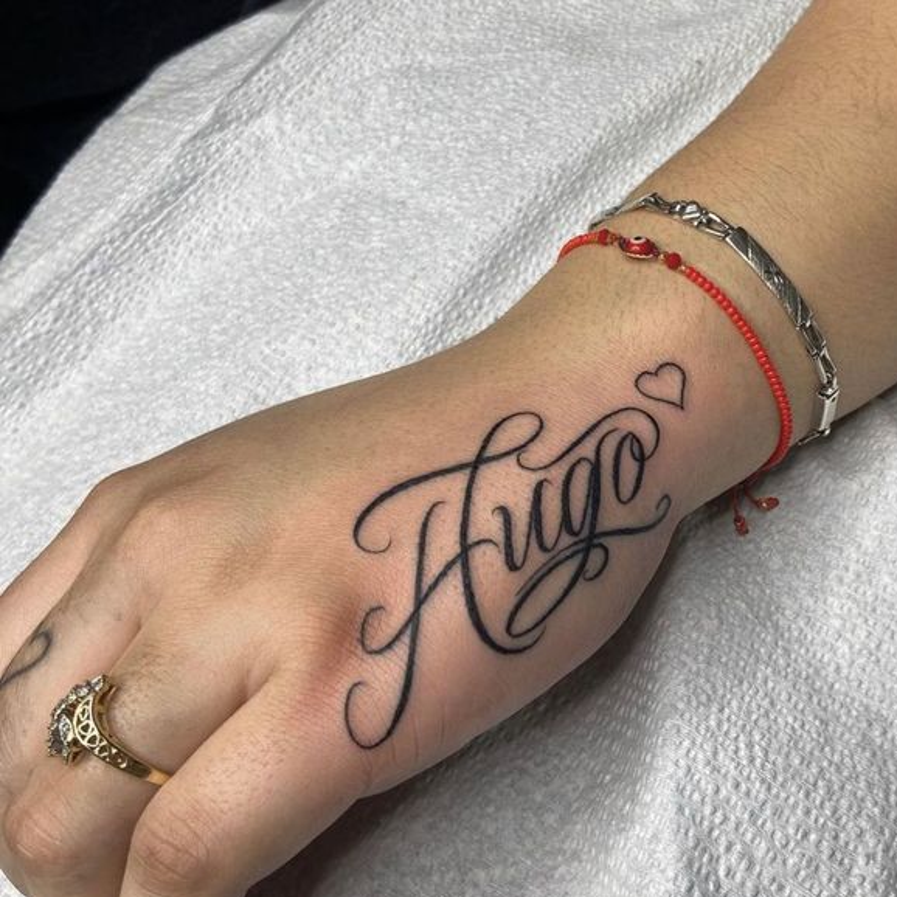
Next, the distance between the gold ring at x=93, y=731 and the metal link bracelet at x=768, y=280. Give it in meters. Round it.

It comes to 0.15 m.

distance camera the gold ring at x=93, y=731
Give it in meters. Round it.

It's about 0.30 m away.

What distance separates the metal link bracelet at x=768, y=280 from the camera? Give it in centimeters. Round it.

About 34 cm from the camera.

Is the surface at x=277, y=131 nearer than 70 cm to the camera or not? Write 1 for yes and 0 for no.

1

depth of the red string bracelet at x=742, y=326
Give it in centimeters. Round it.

I'd estimate 34 cm.

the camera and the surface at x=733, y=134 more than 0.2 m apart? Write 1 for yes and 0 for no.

1

